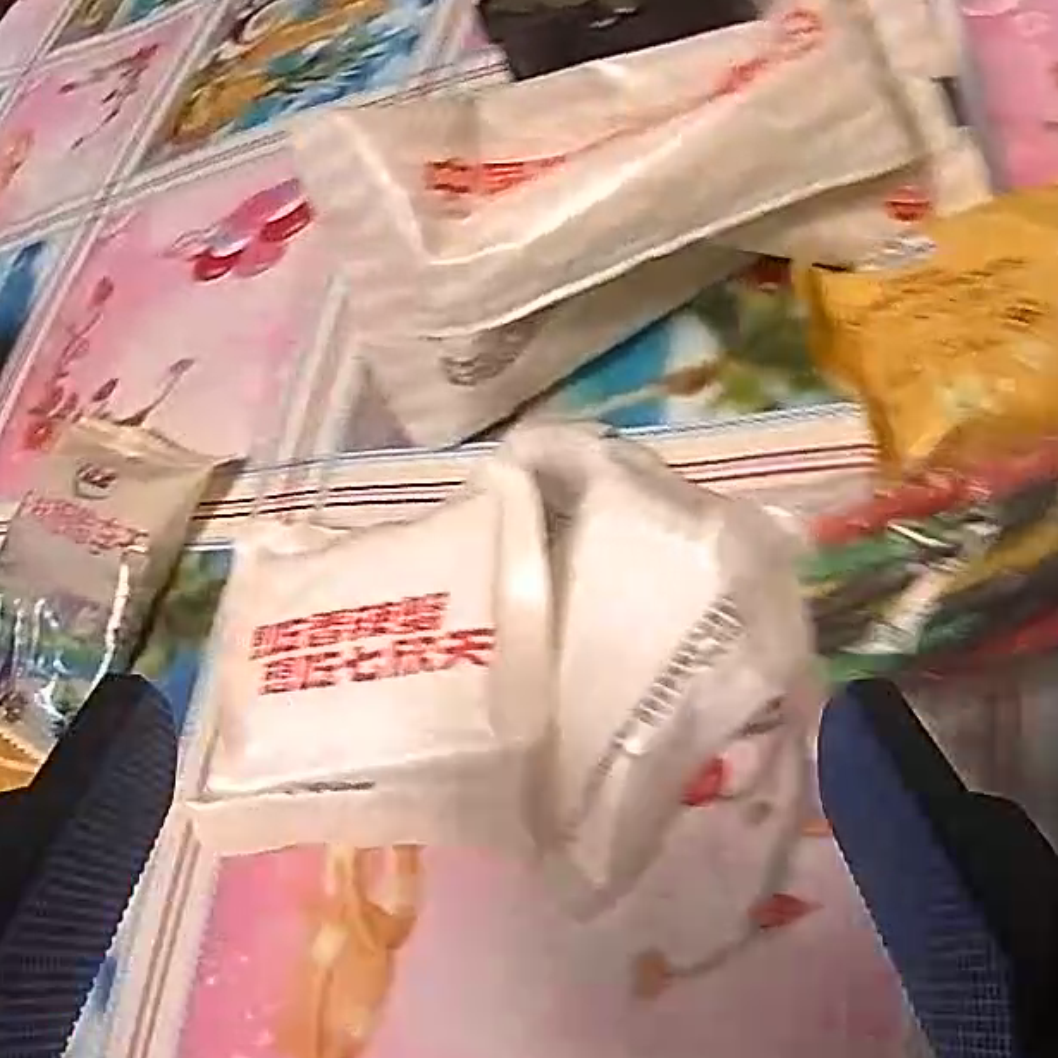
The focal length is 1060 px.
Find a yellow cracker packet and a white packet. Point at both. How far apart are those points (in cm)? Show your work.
Yellow cracker packet: pixel (1048, 313), depth ≈ 14.7 cm
White packet: pixel (379, 663), depth ≈ 18.3 cm
Gap across the image ≈ 12.1 cm
Depth gap = 18.3 − 14.7 = 3.6 cm
Straight-line distance = √(gap across the image² + depth gap²) = √(12.1² + 3.6²) = 12.6 cm
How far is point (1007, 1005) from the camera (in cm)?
6.5
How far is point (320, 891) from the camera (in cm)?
18.0
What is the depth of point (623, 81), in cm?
19.9
